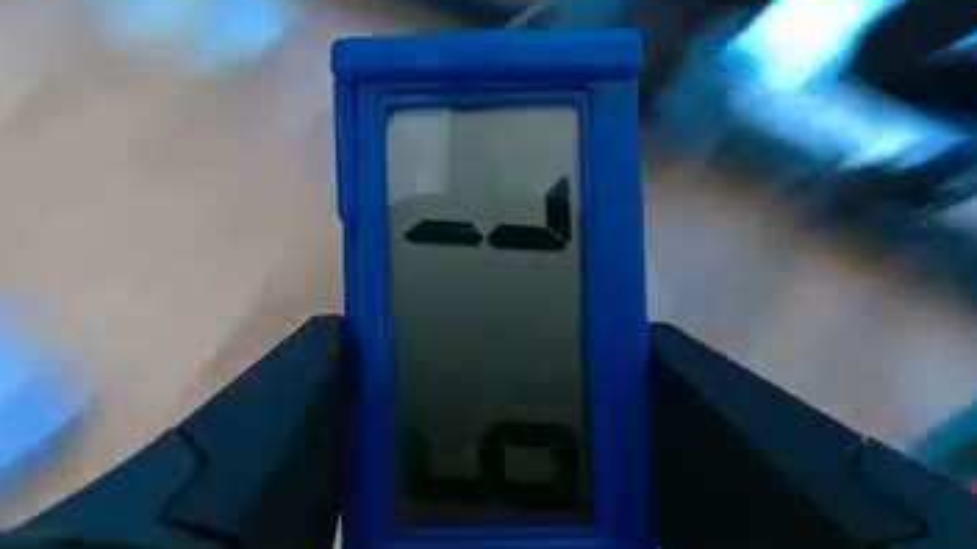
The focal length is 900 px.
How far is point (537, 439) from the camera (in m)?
0.095
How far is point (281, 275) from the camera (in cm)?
39.8
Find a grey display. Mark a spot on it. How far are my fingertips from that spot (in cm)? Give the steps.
Where the fingertips would meet: at (485, 359), depth ~ 11.0 cm
Grey display: at (484, 164), depth ~ 9.9 cm
Ahead = object depth - fingertip depth = 9.9 - 11.0 = -1.1 cm
Right of the fingertips ~ -0.1 cm
Down from the fingertips ~ -2.3 cm
Distance = sqrt(ahead**2 + right**2 + down**2) = sqrt((-1.1)**2 + (-0.1)**2 + (-2.3)**2) = 2.6 cm
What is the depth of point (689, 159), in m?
0.556
